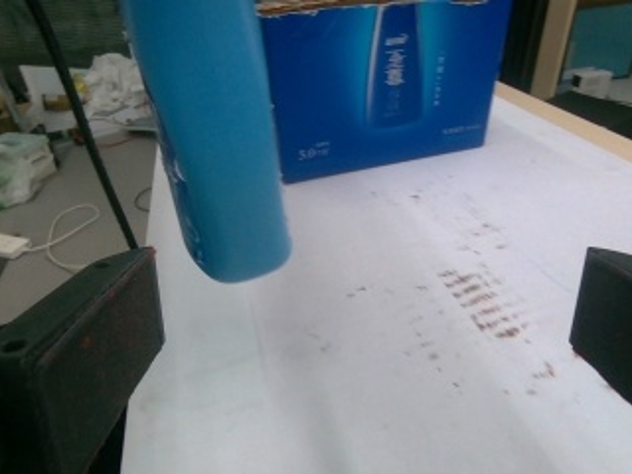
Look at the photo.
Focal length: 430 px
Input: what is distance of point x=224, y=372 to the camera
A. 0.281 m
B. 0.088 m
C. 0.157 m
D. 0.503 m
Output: A
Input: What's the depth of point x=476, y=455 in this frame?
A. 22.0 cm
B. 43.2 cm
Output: A
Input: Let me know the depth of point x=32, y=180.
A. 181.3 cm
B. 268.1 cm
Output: B
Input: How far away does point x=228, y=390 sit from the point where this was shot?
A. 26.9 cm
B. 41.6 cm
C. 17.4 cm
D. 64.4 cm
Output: A
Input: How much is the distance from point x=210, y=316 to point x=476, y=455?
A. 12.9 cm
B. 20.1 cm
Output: B
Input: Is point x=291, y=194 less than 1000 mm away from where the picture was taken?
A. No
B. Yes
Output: B
